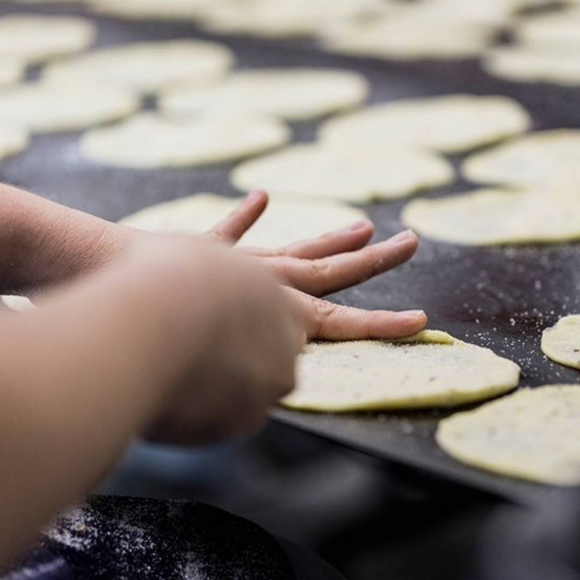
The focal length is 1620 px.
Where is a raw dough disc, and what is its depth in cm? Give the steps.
Position in the image: (261, 233)
Endpoints: (122, 219), (364, 217)
Apparent span = √((364 - 122)² + (219 - 217)²) = 242 px
Actual span ≈ 14.5 cm
Distance = focal length × actual span / apparent span = 1620 × 14.5 / 242 = 97.1 cm
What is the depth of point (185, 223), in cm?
96.1
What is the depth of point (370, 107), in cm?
118.7
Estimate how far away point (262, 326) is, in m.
0.61
